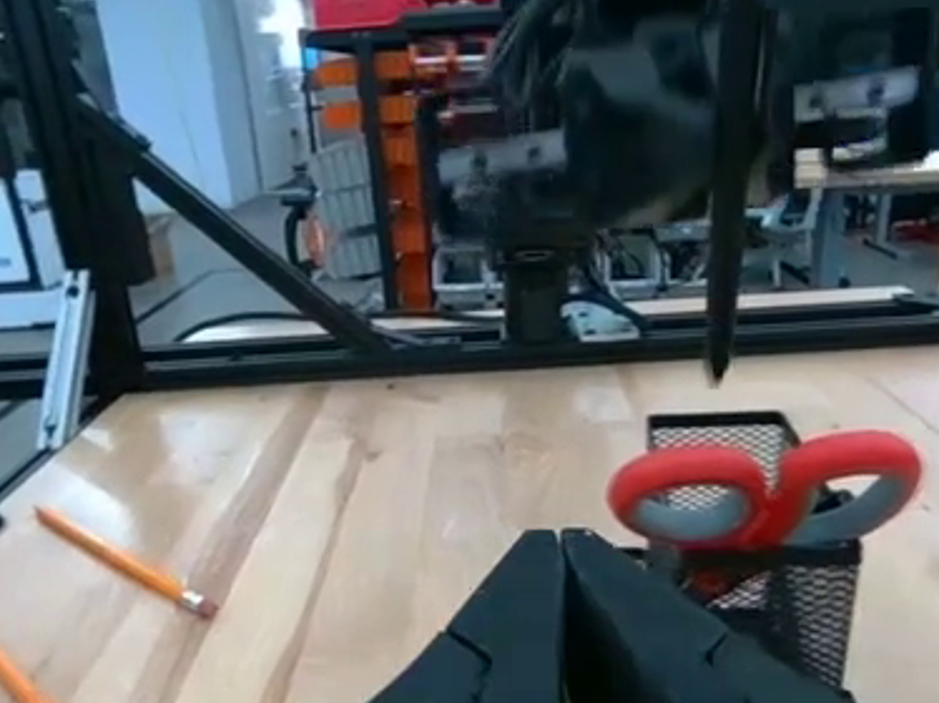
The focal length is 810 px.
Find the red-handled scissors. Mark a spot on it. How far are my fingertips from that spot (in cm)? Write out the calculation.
Where the fingertips would meet: at (555, 559), depth ~ 10.9 cm
Red-handled scissors: at (759, 518), depth ~ 21.3 cm
Ahead = object depth - fingertip depth = 21.3 - 10.9 = 10.4 cm
Right of the fingertips ~ 6.4 cm
Down from the fingertips ~ 0.7 cm
Total distance = sqrt(ahead**2 + right**2 + down**2) = sqrt(10.4**2 + 6.4**2 + 0.7**2) = 12.2 cm
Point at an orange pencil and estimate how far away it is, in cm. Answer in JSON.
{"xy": [16, 684], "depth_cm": 35.0}
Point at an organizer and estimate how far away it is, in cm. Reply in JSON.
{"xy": [787, 606], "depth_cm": 24.0}
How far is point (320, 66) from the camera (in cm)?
252.6
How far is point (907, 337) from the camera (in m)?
0.67
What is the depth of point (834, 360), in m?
0.66
